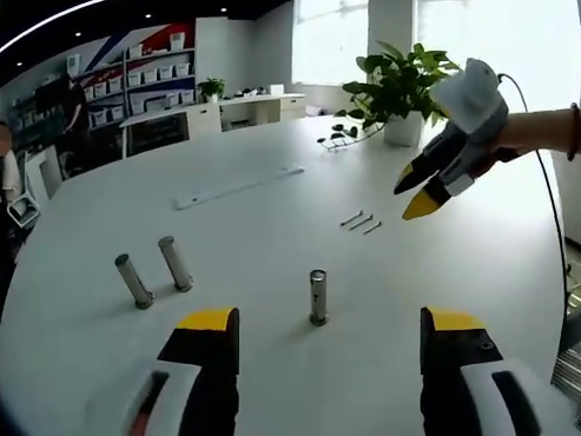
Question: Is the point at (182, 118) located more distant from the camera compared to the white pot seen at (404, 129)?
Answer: Yes

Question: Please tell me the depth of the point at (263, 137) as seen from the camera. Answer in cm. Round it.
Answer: Around 88 centimeters

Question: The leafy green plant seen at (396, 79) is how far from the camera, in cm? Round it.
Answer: Around 63 centimeters

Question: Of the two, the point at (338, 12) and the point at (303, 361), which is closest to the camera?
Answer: The point at (303, 361)

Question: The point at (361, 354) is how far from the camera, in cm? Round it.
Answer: Around 19 centimeters

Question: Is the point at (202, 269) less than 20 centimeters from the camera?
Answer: No

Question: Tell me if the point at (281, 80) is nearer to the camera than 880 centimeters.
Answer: Yes

